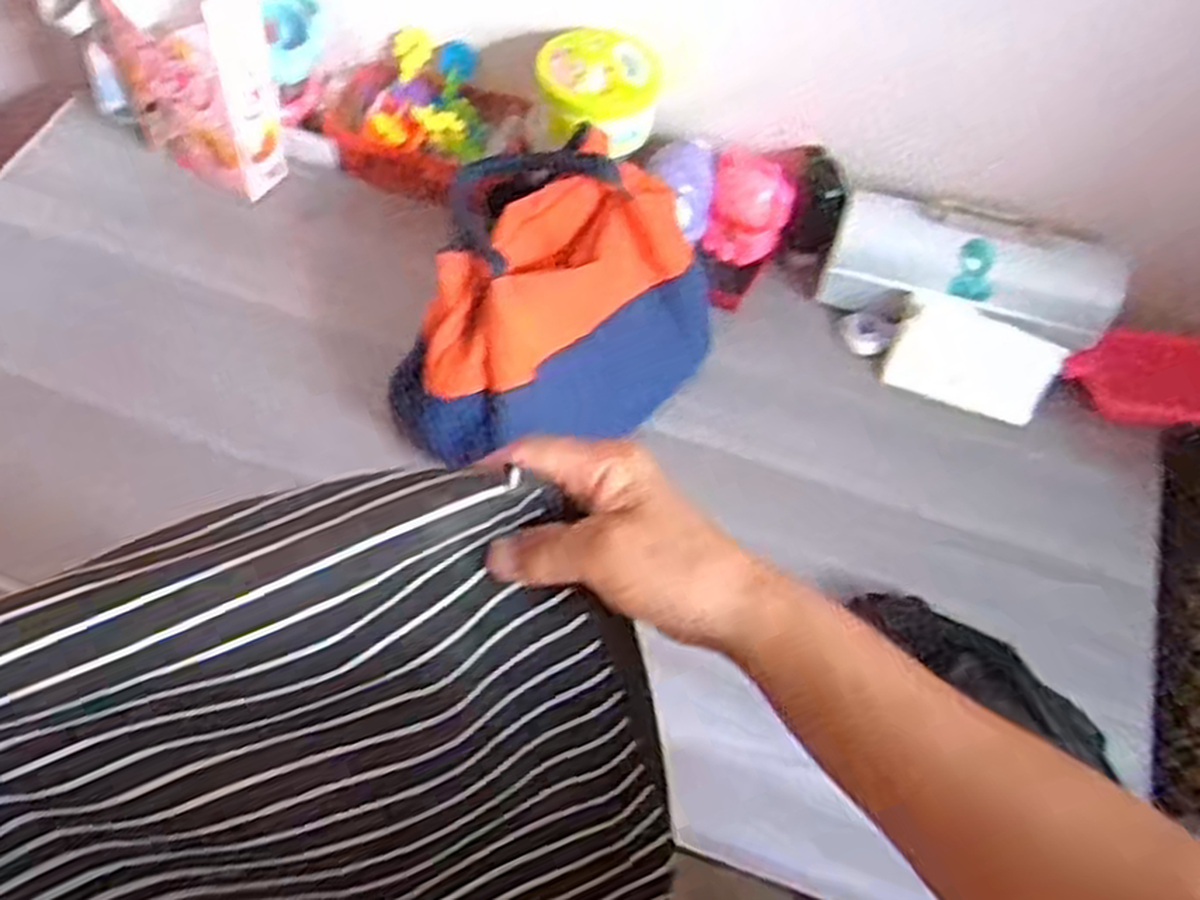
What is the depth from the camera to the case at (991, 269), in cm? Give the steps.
Opposite edges: (827, 248), (1127, 299)
Physical size across the view: about 24.8 cm
Size in the image = sqrt((1127 - 827)^2 + (299 - 248)^2) = 304 px
Focal length: about 1010 px
Depth = focal length * physical size / size in the image = 1010 * 24.8 / 304 = 82.4 cm
